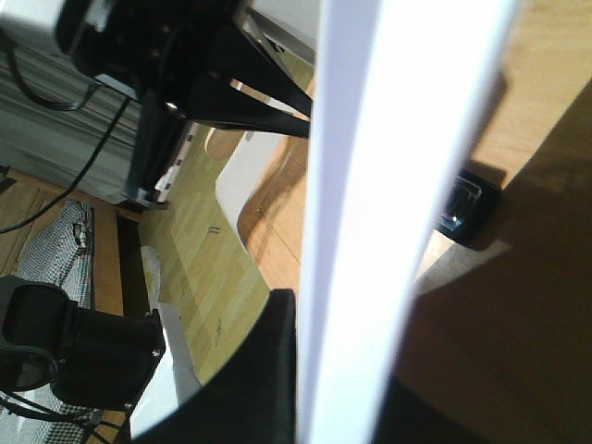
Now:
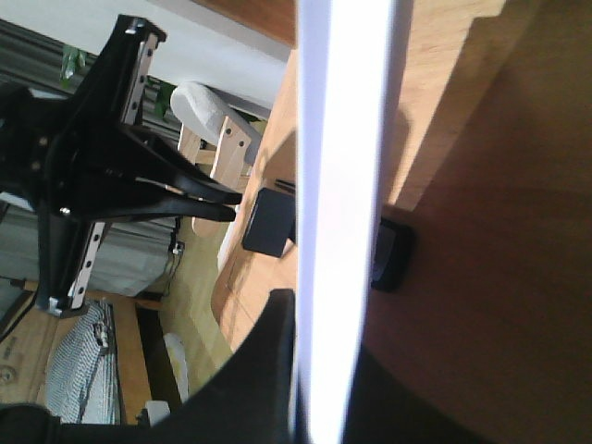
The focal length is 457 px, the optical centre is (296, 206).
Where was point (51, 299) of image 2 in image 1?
[140, 189]
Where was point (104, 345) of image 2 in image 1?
[83, 245]
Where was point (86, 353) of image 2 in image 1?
[63, 250]
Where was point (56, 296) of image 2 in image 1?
[145, 187]
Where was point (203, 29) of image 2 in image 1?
out of view
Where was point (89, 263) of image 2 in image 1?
[178, 161]
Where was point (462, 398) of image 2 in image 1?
[532, 344]
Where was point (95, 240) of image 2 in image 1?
[188, 139]
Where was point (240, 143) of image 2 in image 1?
hidden
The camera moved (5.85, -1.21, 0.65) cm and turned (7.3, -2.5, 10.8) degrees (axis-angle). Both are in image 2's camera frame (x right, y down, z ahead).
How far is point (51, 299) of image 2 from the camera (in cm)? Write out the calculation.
Match in image 1: (140, 189)
Lens distortion: small
Corrected for the turn = (140, 189) rotated by (-7.3, 2.5, -10.8) degrees = (166, 274)
Parallax in x = 166 - 51 = 115 px
Pixels from centre = 166 - 296 = -130 px
Depth = (focal length * move right - pixels from centre * move ahead) / parallax = (457 * 5.85 - (-130) * 0.65) / 115 = (2673.45 - (-84.5)) / 115 = 2757.95 / 115 = 24.0 cm
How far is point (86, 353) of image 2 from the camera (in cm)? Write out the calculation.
Match in image 1: (63, 250)
Lens distortion: small
Corrected for the turn = (63, 250) rotated by (-7.3, 2.5, -10.8) degrees = (100, 350)
Parallax in x = 100 - 86 = 14 px
Pixels from centre = 100 - 296 = -196 px
Depth = (focal length * move right - pixels from centre * move ahead) / parallax = (457 * 5.85 - (-196) * 0.65) / 14 = (2673.45 - (-127.4)) / 14 = 2800.85 / 14 = 200.1 cm
